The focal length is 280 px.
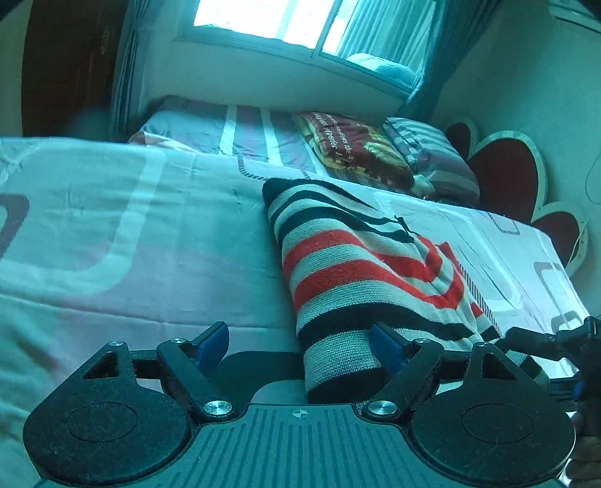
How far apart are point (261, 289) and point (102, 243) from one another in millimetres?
163

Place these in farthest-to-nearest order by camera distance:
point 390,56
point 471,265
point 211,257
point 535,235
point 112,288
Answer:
point 390,56 > point 535,235 > point 471,265 > point 211,257 > point 112,288

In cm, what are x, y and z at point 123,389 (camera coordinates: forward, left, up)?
(6.3, 5.0, -3.6)

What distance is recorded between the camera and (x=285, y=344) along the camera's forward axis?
0.707 ft

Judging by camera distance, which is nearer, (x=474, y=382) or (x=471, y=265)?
(x=474, y=382)

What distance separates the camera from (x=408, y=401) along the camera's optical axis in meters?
0.065

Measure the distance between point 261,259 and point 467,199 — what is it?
153.7cm

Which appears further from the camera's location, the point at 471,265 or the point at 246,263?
the point at 471,265

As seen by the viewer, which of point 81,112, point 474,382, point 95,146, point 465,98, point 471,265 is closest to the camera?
point 474,382

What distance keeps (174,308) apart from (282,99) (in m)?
1.710

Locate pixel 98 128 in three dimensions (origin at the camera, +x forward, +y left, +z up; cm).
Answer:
(130.8, 128.5, 84.7)

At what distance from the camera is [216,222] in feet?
0.956

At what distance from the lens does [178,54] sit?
46.52 inches

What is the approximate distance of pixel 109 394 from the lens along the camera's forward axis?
5.9 centimetres

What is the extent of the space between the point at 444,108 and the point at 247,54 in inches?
56.87

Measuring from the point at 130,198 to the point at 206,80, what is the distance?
1514mm

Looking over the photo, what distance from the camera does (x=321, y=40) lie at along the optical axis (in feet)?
4.488

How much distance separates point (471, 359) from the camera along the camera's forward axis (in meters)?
0.079

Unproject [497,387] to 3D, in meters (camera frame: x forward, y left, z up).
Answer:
(0.061, -0.058, -0.037)

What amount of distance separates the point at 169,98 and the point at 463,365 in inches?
69.33

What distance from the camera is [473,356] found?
0.260 ft

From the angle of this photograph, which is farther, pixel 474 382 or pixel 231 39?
pixel 231 39

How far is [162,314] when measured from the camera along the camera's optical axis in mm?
197
